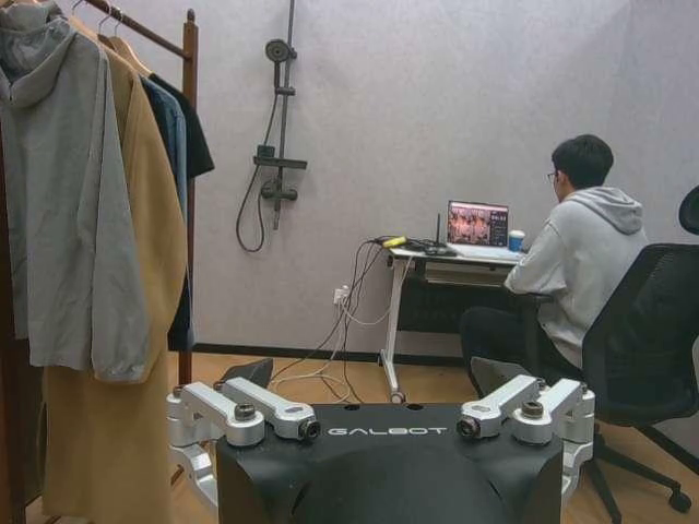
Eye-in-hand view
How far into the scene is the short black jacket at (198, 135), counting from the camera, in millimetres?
I'd say 1044 mm.

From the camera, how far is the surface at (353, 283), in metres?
2.443 m.

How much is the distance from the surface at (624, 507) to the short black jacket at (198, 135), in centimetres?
Looks like 182.1 cm.

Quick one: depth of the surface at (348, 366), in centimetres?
Roughly 245.9 cm.

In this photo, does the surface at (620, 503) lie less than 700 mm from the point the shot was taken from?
No

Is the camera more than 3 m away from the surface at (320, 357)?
No

